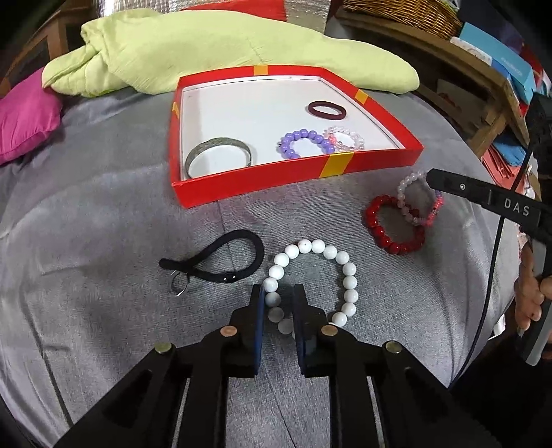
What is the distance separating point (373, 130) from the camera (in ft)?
0.775

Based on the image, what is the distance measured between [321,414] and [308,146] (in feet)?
0.753

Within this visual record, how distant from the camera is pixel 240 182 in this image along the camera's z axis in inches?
6.13

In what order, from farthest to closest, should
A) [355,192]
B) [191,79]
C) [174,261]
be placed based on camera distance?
[191,79]
[355,192]
[174,261]

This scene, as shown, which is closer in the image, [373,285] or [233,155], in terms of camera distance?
[373,285]

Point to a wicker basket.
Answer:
(403, 13)

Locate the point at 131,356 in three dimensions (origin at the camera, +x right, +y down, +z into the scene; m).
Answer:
(-0.094, 0.078, 0.097)

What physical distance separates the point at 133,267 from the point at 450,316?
259 millimetres

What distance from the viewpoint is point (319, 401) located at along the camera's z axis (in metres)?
0.101

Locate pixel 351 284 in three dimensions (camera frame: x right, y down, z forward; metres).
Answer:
(0.050, 0.032, 0.132)

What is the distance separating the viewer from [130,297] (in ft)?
0.384

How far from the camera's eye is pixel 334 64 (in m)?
0.300

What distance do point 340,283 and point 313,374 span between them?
80 mm

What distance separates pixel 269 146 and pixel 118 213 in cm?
15.7

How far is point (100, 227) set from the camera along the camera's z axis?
14.1 cm

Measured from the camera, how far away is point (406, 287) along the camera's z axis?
138 mm

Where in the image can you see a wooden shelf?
(483, 79)

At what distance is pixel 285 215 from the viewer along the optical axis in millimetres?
160

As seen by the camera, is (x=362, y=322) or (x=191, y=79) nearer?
(x=362, y=322)
